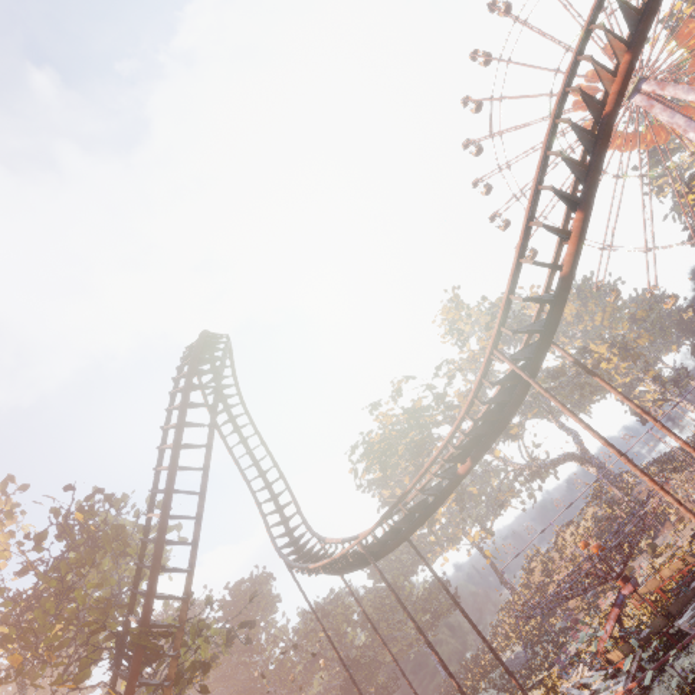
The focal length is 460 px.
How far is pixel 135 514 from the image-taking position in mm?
22014

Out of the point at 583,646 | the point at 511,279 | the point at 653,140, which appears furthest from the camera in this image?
the point at 653,140

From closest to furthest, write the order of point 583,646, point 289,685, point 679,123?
point 583,646, point 679,123, point 289,685

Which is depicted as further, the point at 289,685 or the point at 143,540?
the point at 289,685

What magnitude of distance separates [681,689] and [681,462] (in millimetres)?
42817

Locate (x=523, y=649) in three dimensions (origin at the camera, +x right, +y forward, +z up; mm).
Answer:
(15429, 44310, -26526)

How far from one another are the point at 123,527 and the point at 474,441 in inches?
633

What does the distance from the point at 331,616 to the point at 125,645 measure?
69324mm

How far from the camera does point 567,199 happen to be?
472 inches

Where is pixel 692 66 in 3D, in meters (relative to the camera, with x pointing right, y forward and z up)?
(31.88, 42.09, 26.21)

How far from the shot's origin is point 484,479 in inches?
3132

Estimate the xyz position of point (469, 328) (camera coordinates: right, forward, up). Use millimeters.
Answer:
(17854, 68990, 3194)

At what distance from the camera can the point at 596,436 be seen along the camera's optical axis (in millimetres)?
11654

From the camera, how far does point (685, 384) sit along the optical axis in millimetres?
75709

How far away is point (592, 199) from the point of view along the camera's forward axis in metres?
11.9

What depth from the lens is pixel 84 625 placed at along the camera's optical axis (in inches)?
587

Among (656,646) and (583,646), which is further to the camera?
(583,646)

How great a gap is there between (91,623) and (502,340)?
59.6 meters

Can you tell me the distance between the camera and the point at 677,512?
40081 mm

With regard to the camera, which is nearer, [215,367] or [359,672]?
[215,367]

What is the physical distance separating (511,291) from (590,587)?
16551mm

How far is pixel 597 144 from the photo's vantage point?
39.4 ft

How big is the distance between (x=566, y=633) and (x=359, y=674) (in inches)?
1024
